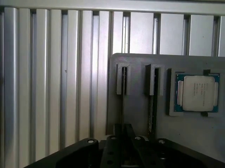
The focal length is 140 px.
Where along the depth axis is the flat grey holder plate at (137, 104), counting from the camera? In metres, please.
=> 0.175 metres or so.
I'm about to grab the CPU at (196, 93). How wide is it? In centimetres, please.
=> That'd be about 5.2 centimetres.
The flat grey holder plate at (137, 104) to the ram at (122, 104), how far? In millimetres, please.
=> Estimated: 20 millimetres.
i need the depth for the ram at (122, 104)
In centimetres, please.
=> It's 17.2 centimetres away.
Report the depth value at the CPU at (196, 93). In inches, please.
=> Roughly 6.4 inches from the viewpoint.
